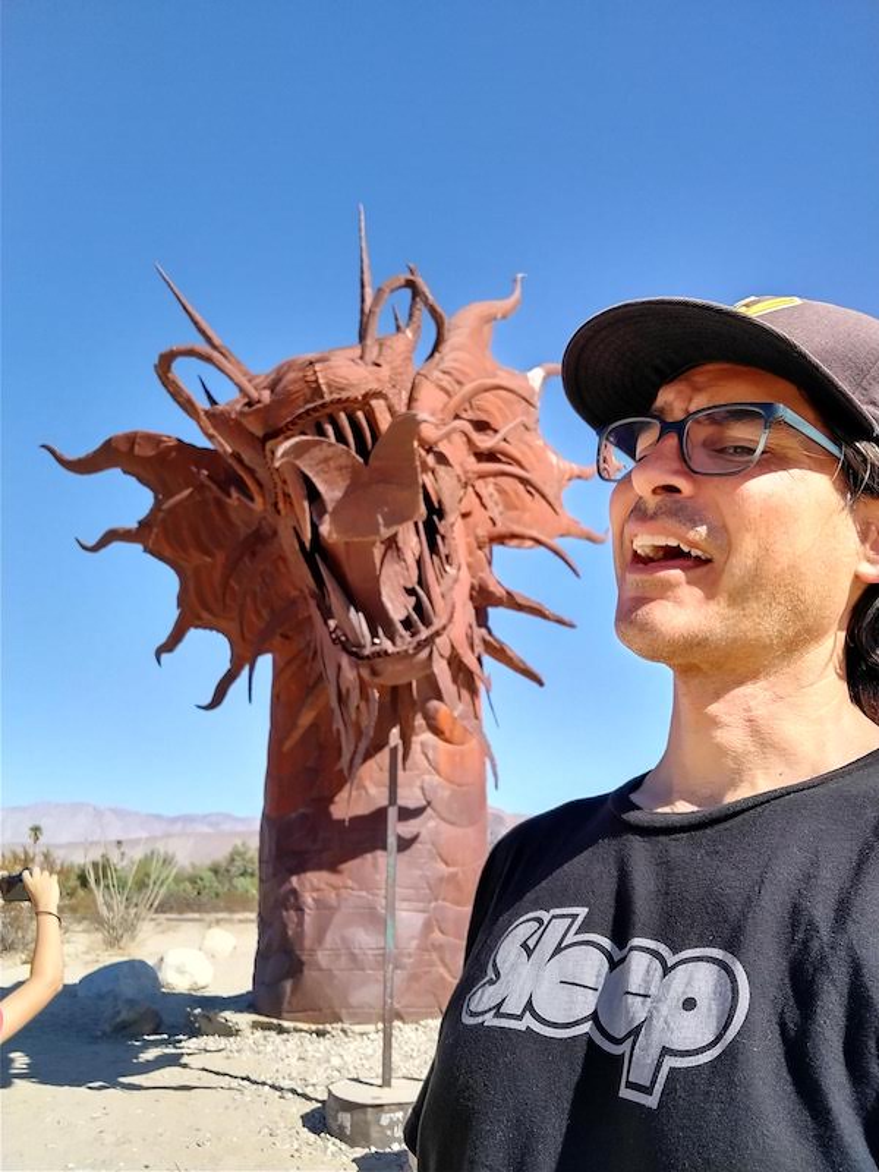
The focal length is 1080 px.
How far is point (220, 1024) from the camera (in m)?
6.426
